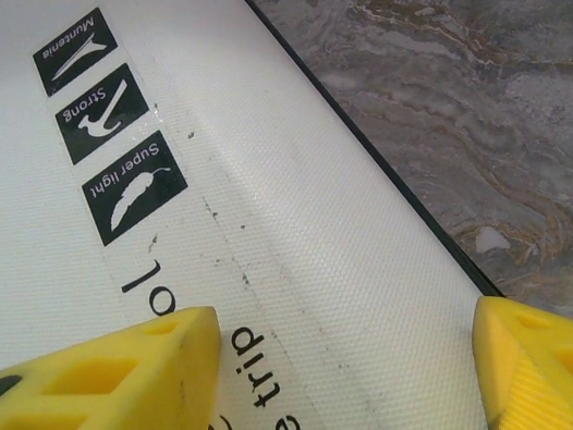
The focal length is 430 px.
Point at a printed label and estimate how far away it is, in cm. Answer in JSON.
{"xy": [113, 103], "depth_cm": 13.3}
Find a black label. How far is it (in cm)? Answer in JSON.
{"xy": [145, 179], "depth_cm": 12.1}
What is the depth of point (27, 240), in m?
0.13
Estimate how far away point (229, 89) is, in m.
0.13
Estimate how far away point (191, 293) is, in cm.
10.6
